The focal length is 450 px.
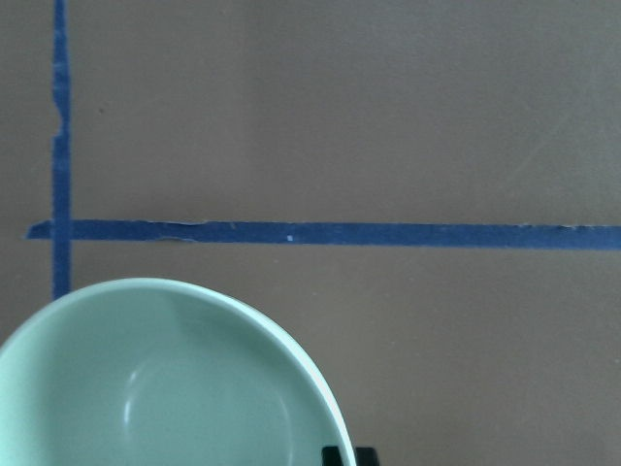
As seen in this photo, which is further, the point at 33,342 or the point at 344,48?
the point at 344,48

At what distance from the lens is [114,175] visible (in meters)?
0.214

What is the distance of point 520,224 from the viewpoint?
190mm

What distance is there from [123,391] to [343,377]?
94 mm

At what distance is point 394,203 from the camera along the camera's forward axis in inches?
7.75

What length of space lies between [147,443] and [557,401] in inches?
6.83

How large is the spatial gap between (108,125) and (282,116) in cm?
8.5

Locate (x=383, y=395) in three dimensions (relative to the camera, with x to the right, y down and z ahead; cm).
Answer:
(3.2, 7.2, 19.8)

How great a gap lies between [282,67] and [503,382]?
16.8cm

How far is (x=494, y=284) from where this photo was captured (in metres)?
0.191

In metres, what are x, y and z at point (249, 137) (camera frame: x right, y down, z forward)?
(-0.028, -0.043, 0.205)

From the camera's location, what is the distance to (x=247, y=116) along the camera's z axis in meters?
0.205

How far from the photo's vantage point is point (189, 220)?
209 mm

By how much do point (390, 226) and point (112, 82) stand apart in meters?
0.148

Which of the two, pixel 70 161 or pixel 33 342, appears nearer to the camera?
pixel 33 342

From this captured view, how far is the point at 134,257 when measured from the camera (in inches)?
8.39

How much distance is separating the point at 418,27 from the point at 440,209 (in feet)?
0.261

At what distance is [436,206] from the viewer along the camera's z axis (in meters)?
0.194

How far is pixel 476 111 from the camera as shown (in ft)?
0.630

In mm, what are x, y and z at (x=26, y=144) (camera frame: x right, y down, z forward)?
(-141, -43, 221)

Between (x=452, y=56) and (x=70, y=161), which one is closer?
(x=452, y=56)
